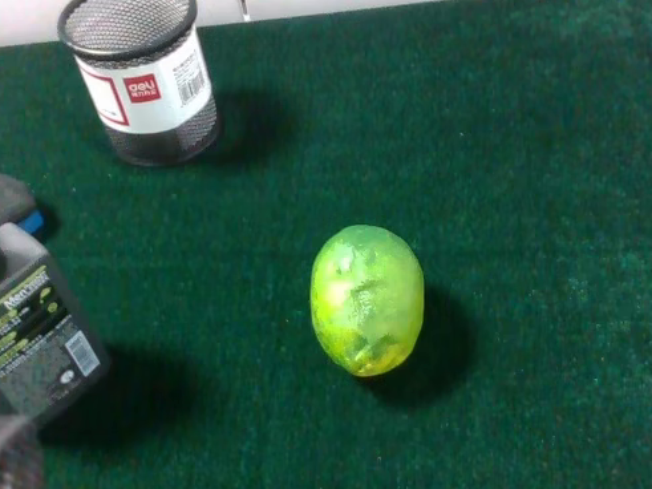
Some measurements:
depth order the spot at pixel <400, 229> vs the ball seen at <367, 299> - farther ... The spot at pixel <400, 229>
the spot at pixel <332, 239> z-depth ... 0.428 metres
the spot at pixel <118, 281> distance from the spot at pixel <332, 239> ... 0.150 metres
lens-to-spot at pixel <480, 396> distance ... 0.415 metres
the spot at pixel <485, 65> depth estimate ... 0.594 metres
